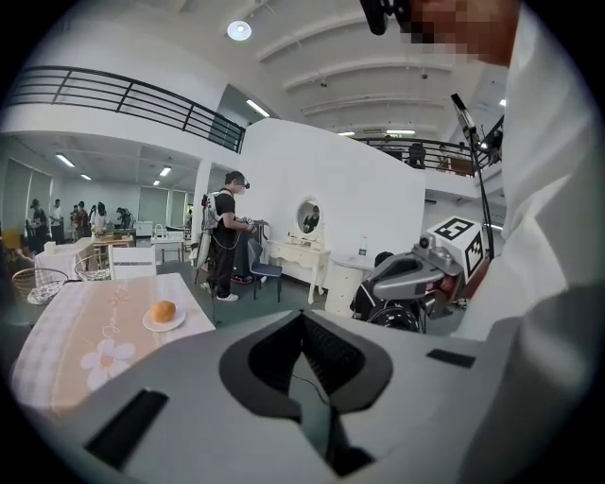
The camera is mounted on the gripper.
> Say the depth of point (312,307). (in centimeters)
Roughly 187.4 centimeters from the viewpoint.
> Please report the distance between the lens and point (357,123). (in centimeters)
It's 526.1 centimeters away.
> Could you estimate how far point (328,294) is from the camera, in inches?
It's 70.0 inches away.
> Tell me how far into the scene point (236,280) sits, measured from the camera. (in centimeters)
The camera is 224.3 centimeters from point (236,280).
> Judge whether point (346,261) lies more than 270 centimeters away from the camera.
nope
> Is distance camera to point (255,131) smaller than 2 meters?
nope
